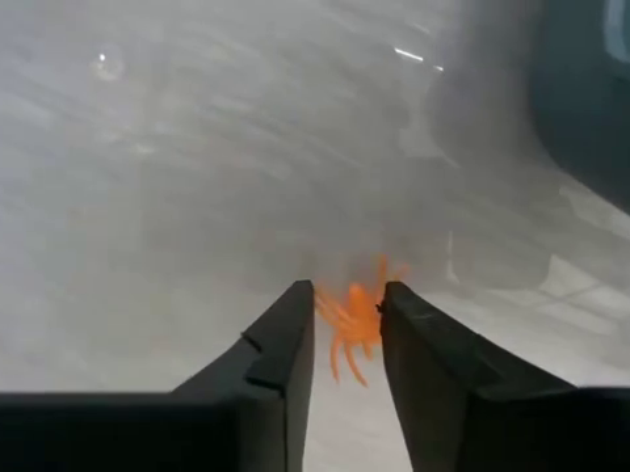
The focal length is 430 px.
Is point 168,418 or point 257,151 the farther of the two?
point 257,151

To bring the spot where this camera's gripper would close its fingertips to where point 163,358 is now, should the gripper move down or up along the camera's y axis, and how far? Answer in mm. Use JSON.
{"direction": "down", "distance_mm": 19}

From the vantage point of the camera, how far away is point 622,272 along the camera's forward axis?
116mm

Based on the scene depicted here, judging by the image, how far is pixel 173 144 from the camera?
10.8cm

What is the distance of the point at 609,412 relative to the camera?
3.8 cm

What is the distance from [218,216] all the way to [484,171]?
0.070m

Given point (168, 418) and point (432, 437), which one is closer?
point (168, 418)

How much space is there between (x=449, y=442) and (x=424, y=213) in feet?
0.194

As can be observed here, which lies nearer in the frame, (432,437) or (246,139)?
(432,437)

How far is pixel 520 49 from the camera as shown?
9.9 cm

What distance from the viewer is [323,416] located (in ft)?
0.434

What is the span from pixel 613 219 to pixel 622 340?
37mm

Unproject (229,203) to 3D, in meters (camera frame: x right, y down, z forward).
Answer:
(-0.023, -0.008, 0.113)

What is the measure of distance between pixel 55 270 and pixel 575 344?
0.492 ft

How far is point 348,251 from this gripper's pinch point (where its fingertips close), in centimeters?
1.6

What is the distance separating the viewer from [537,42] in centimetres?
9.8

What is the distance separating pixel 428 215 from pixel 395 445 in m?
0.075

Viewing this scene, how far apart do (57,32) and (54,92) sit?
0.55 inches

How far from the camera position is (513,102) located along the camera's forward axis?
103 millimetres

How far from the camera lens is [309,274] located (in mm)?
118

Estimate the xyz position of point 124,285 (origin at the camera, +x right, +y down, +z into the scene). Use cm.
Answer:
(-5.4, 1.4, 12.1)

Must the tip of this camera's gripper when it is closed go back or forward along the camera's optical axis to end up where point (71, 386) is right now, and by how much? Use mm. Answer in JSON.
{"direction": "forward", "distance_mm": 22}

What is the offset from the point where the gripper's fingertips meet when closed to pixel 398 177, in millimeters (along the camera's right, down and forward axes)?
(11, -33, 0)

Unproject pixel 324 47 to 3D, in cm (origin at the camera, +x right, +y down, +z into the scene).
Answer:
(0.2, -4.4, 10.1)

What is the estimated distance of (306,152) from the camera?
10.8 centimetres

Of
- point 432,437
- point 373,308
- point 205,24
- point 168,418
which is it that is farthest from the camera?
point 373,308

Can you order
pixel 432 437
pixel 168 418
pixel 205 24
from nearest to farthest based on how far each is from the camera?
pixel 168 418, pixel 432 437, pixel 205 24
